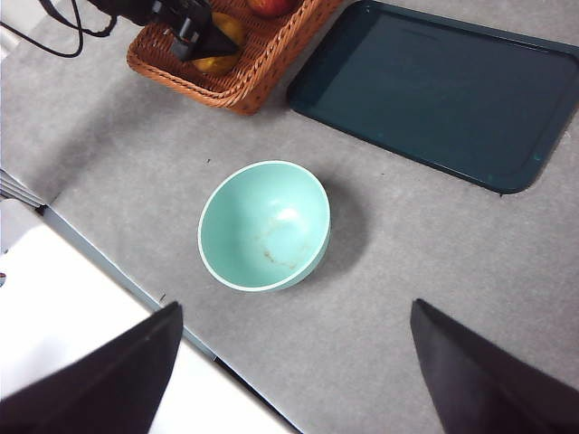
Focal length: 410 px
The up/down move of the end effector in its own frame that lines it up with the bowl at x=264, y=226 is 0.086 m down.
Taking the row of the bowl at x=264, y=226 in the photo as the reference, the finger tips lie below it.
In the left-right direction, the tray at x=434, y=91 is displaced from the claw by 0.137 m to the right.
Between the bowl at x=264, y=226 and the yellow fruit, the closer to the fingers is the bowl.
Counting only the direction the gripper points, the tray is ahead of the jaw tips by 0.319 m.
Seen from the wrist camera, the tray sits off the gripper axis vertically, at 0.040 m up.
